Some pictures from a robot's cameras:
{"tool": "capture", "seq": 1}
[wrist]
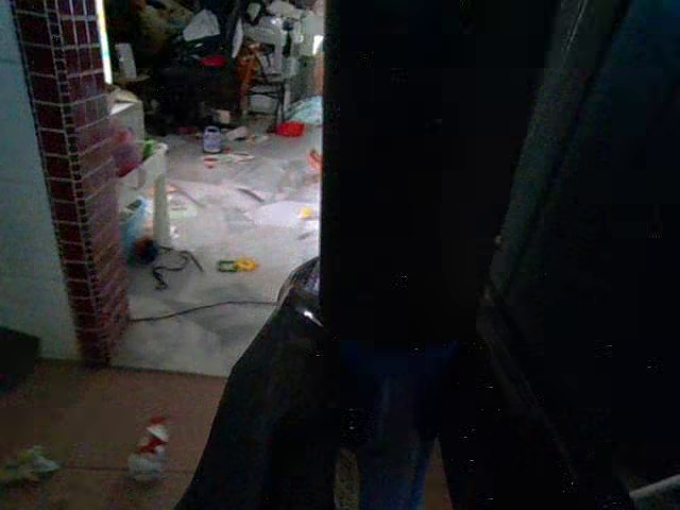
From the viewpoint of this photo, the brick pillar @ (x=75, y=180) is 35.0 inches away.
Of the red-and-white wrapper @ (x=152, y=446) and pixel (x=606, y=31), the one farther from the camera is the red-and-white wrapper @ (x=152, y=446).
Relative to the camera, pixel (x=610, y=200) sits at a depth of 34.9 inches.
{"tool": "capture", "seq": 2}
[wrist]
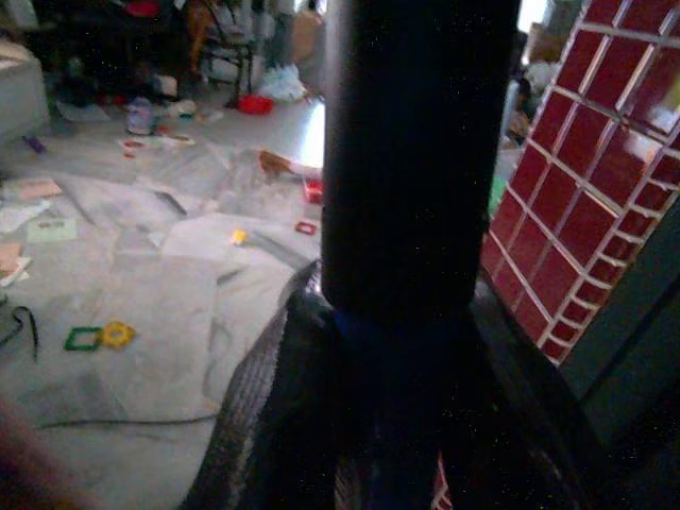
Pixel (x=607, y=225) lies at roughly 12.2 inches from the camera.
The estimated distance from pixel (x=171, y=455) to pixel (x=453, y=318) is 38.2 inches.
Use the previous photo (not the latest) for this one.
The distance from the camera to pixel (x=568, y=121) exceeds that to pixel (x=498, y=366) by 31.9 inches.
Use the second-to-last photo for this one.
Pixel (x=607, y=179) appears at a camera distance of 34.5 inches.
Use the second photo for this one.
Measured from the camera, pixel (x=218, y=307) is 48.2 inches away.
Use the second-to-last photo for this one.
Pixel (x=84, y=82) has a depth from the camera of 34.3 inches.
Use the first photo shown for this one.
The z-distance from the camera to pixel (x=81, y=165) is 35.2 inches.
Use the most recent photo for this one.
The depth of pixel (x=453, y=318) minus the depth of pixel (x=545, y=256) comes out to -12.2 inches.
